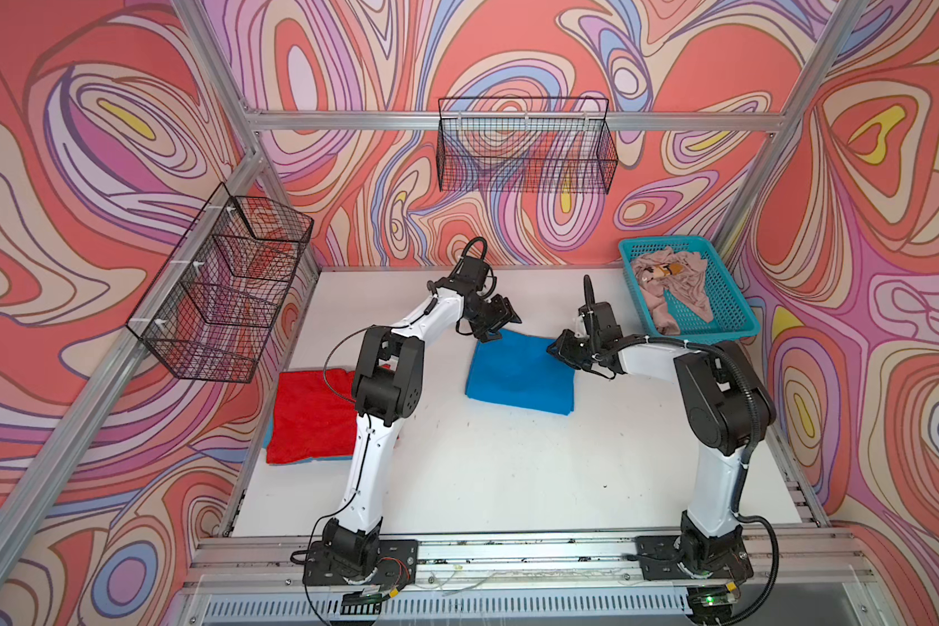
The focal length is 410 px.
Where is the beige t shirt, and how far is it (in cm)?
(683, 274), 117.7 cm
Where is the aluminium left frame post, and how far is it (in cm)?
(121, 364), 58.5 cm
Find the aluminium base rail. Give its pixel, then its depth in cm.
(459, 580), 73.8 cm
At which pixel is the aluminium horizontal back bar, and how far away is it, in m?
(256, 121), 0.907 m
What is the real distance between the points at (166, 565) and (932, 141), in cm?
140.2
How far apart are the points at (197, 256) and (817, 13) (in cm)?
125.3
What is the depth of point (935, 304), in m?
0.630
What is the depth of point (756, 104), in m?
0.930
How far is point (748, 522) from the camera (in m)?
0.646
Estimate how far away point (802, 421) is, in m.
0.903
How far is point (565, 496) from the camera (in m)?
0.825
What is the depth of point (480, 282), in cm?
89.4
